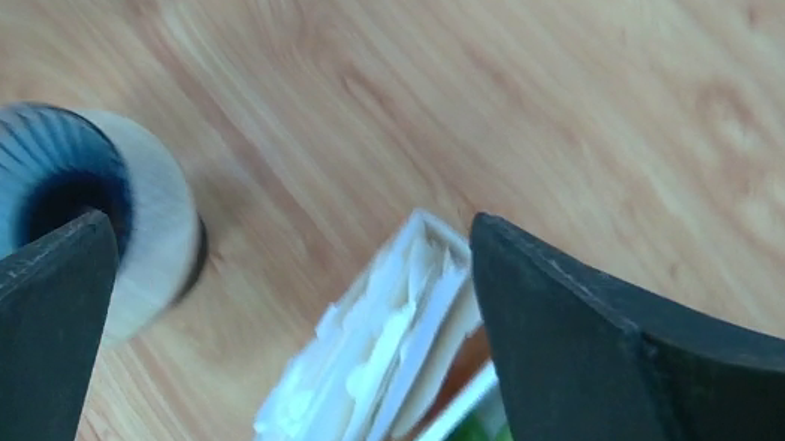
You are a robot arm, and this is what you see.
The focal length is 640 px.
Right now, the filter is 0.194 meters from the gripper tips.
